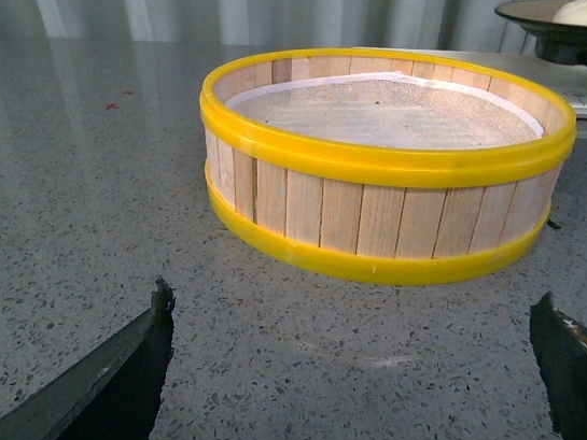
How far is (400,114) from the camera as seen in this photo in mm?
335

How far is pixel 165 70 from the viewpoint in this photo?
0.554 metres

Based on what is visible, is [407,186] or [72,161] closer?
[407,186]

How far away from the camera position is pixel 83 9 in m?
0.697

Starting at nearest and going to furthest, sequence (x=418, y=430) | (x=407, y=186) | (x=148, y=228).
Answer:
(x=418, y=430)
(x=407, y=186)
(x=148, y=228)

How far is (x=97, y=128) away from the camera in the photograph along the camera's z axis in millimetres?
366

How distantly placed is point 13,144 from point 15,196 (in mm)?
91

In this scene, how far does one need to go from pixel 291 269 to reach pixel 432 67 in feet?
0.749

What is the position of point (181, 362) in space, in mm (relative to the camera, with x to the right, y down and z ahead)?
(-42, 53, 162)

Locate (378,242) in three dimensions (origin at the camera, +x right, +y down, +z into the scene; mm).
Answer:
(38, 10, 191)

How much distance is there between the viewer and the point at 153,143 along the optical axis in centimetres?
34.2

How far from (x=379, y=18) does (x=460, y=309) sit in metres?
0.660

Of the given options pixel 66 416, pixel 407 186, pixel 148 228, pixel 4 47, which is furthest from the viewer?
pixel 4 47

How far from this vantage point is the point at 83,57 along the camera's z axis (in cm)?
60.0

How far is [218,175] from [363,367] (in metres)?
0.125

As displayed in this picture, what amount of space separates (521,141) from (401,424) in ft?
0.693

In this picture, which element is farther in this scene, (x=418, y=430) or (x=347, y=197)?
(x=347, y=197)

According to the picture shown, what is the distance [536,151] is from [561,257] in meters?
0.075

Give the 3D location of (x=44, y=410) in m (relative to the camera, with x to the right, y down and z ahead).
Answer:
(-0.038, 0.029, 0.066)

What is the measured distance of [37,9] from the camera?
27.19 inches

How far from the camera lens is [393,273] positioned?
197 millimetres

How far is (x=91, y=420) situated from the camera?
0.227 feet
